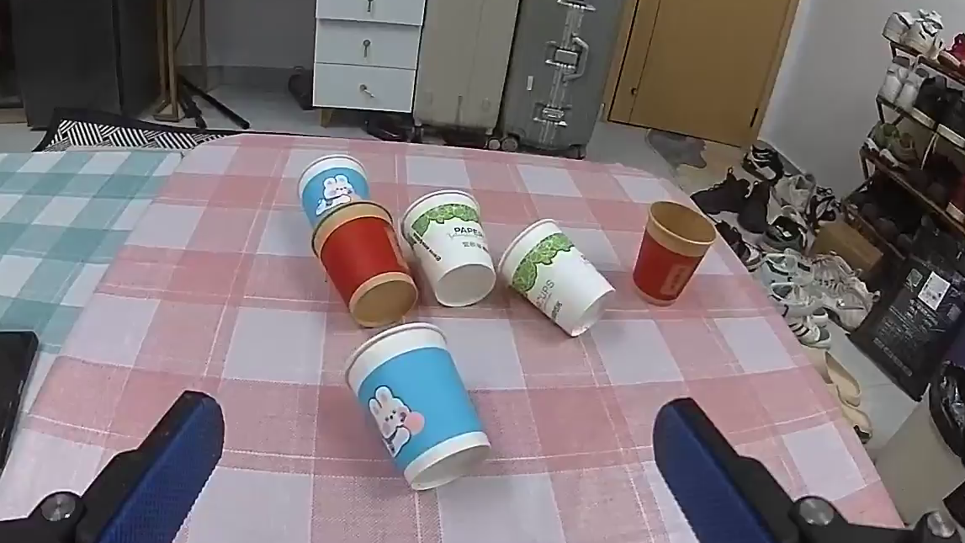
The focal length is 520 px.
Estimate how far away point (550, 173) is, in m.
0.696
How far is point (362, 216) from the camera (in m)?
0.422
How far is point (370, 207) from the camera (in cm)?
43.1
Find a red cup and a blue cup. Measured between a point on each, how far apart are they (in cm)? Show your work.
Red cup: at (355, 242), depth ≈ 40.6 cm
Blue cup: at (406, 382), depth ≈ 29.3 cm
Difference in the image plane ≈ 9.5 cm
Depth difference = 40.6 - 29.3 = 11.3 cm
Distance = √(difference in the image plane² + depth difference²) = √(9.5² + 11.3²) = 14.8 cm
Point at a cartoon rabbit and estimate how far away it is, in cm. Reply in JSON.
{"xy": [397, 424], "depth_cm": 28.4}
